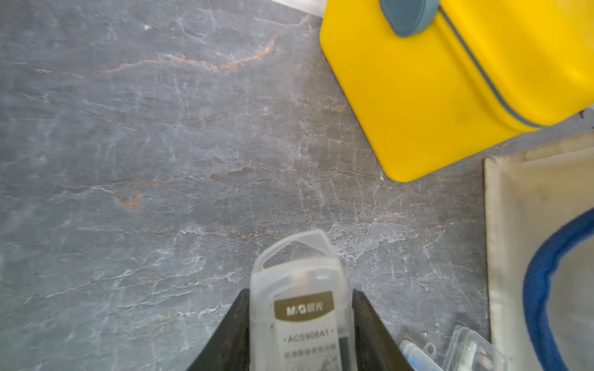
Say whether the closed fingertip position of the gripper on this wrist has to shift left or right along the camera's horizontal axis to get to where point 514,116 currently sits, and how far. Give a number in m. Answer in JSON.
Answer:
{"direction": "right", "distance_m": 0.113}

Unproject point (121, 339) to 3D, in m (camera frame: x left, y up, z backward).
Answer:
(0.135, -0.109, -0.154)

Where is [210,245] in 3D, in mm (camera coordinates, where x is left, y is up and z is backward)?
(80, -50, -181)

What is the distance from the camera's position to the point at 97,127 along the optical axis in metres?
0.187

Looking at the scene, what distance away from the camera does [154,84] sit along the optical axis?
8.16 inches

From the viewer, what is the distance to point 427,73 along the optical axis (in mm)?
141

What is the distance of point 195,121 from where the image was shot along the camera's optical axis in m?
0.205

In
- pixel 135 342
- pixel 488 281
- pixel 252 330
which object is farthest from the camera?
pixel 488 281

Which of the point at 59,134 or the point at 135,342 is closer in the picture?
the point at 135,342

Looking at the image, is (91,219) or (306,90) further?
(306,90)

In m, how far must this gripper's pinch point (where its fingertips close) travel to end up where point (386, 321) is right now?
0.140

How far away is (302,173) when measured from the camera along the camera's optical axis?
0.697 ft

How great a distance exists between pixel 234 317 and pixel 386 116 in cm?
18.5

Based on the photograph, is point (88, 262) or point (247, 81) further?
point (247, 81)

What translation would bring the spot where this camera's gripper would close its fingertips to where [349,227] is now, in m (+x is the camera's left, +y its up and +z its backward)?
(-0.047, 0.009, -0.112)

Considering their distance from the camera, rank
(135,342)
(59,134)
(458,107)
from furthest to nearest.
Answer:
1. (59,134)
2. (135,342)
3. (458,107)

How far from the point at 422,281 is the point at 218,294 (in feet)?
0.628

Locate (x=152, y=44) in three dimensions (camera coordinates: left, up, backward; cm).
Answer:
(15.7, 13.6, -21.7)

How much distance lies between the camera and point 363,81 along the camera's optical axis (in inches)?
7.97

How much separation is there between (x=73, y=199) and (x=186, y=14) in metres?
0.210

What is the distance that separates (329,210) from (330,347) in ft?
0.465

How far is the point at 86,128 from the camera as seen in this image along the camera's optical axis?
0.607ft

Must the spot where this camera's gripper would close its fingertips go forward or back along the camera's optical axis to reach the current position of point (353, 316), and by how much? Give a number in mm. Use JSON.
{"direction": "back", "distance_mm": 18}

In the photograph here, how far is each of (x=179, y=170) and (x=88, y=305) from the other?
0.373 feet

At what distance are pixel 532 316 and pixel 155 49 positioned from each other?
1.297 ft

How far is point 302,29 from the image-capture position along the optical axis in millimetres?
261

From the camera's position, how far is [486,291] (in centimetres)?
21.6
